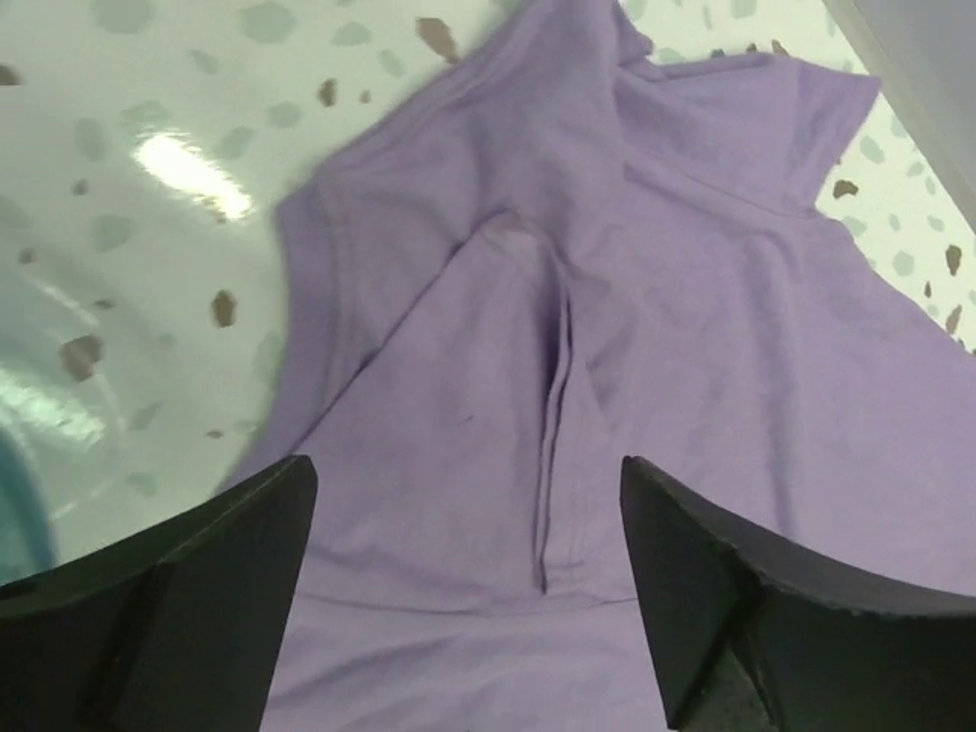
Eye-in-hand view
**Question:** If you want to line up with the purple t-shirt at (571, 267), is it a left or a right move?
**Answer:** right

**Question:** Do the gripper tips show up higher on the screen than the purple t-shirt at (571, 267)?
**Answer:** no

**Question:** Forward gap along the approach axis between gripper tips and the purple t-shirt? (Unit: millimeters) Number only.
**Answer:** 138

